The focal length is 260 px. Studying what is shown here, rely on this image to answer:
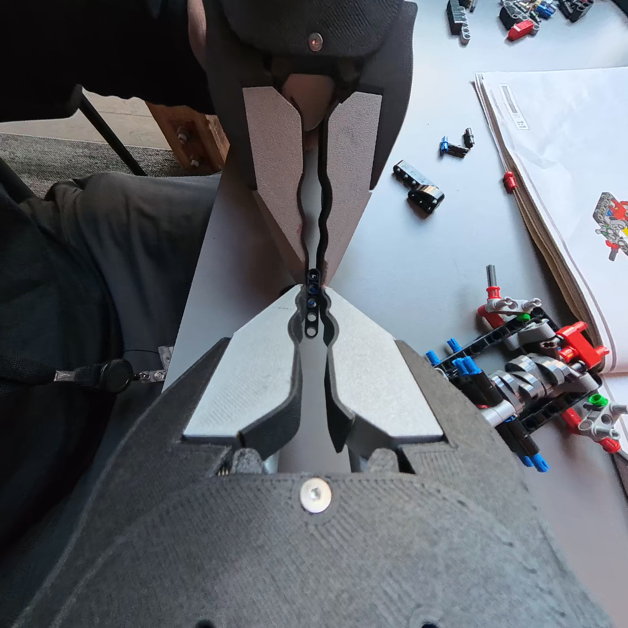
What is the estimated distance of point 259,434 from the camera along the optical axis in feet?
0.22

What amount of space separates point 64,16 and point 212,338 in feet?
0.84

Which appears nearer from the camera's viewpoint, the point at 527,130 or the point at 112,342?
the point at 527,130

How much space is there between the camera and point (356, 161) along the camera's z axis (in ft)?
0.43

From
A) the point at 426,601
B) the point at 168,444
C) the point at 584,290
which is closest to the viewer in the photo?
the point at 426,601

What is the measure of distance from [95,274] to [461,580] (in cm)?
36.1

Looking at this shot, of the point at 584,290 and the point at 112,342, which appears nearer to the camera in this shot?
the point at 584,290

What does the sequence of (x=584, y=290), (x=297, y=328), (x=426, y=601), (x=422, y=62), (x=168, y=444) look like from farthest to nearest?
(x=422, y=62)
(x=584, y=290)
(x=297, y=328)
(x=168, y=444)
(x=426, y=601)

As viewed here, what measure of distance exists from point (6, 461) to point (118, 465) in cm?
20.8

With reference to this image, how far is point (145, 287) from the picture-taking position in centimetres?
30.5

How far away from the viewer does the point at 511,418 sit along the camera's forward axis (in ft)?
0.40

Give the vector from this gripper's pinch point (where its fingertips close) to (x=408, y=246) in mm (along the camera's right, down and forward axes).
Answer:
(69, -34, 37)

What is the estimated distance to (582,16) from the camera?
0.863 feet

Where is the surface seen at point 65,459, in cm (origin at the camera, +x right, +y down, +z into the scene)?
(-19.8, 11.6, 21.0)

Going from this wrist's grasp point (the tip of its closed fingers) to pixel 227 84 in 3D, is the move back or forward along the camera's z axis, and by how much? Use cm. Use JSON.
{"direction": "back", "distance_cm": 4.0}

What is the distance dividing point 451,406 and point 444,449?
1.4 centimetres

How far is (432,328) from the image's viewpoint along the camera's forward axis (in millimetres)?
172

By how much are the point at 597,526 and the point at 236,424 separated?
206 millimetres

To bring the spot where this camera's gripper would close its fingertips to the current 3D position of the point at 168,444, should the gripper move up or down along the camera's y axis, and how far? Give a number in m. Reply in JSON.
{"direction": "down", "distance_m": 0.045}

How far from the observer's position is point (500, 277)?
0.18 metres

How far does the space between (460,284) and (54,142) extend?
5.438 ft

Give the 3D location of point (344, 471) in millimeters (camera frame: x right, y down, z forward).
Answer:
(17, 88, 148)

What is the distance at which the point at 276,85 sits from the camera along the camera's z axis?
0.395ft

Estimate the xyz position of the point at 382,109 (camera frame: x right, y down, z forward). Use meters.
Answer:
(0.032, -0.096, 0.124)

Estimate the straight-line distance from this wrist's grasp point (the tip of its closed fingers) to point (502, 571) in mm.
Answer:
128

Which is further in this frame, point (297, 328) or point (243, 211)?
point (243, 211)

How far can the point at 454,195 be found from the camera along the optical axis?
203mm
